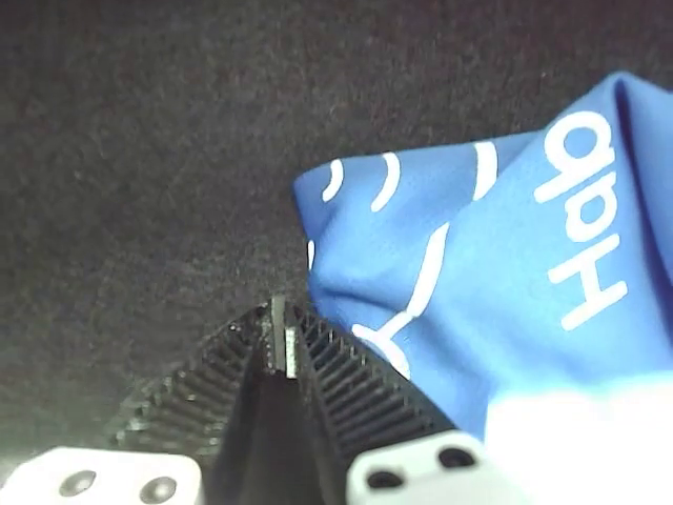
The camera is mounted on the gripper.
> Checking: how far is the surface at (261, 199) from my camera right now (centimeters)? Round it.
13 cm
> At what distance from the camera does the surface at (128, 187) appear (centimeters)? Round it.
13 cm
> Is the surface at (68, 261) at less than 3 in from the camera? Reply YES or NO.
NO
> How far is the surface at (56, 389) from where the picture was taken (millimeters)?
140 mm
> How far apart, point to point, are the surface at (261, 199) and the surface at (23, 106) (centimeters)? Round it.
7 cm
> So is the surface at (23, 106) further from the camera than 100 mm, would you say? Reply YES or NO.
YES
